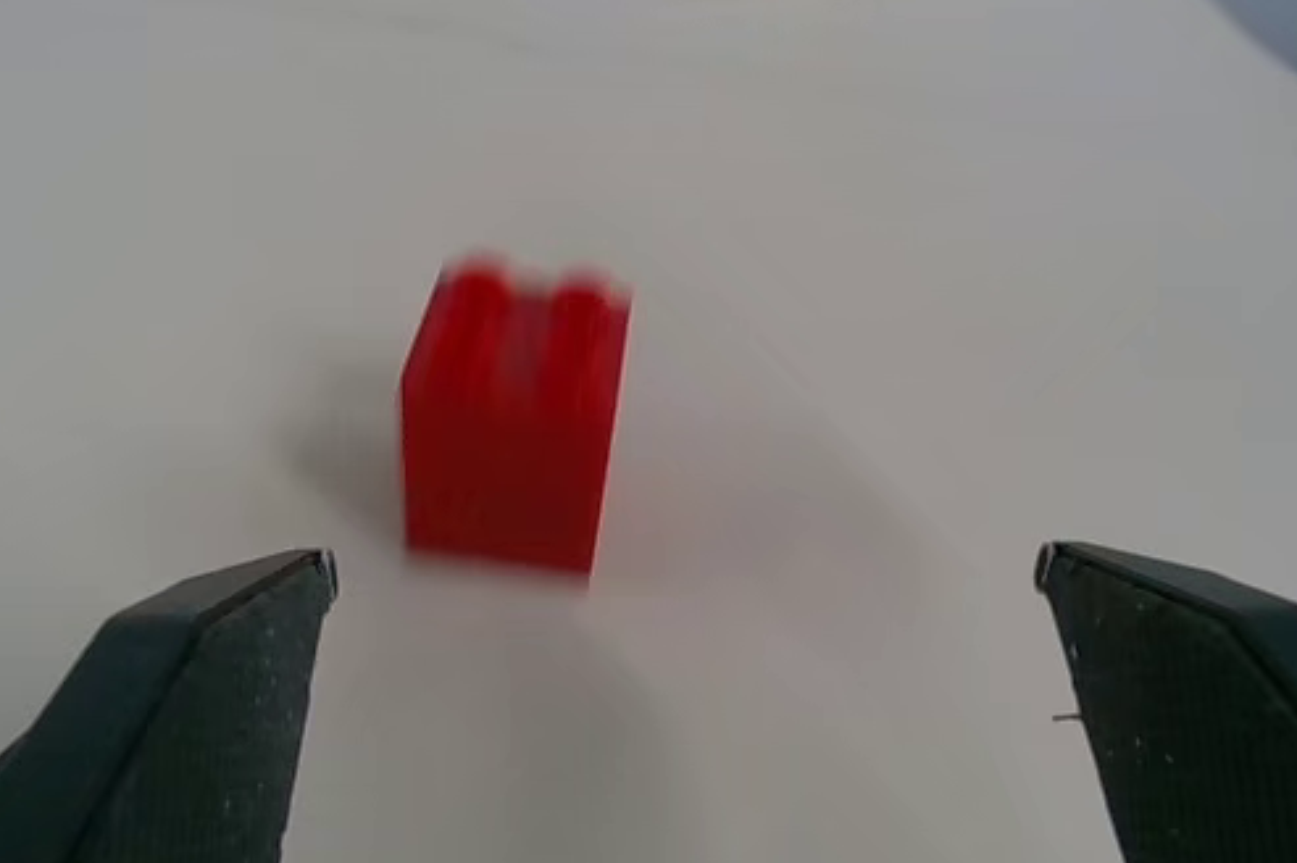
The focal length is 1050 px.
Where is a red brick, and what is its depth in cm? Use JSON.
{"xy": [514, 419], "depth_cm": 14.8}
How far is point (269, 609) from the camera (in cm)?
8.7
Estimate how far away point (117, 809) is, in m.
0.061
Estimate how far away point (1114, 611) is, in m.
0.089
